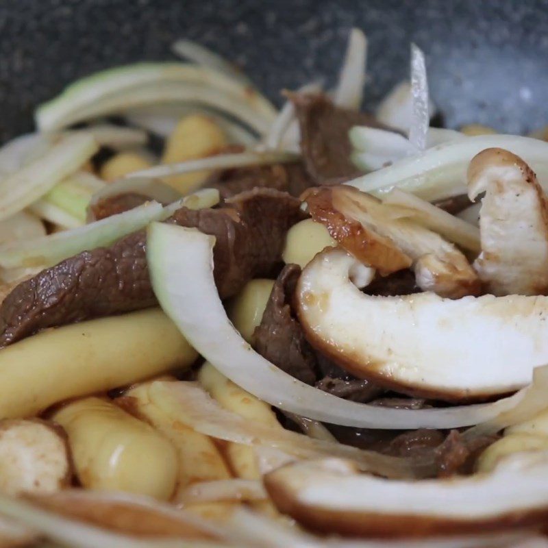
Quick one: depth of the white onion wedge located at 251,368? Answer in a sentence.
It's roughly 6.7 inches from the lens.

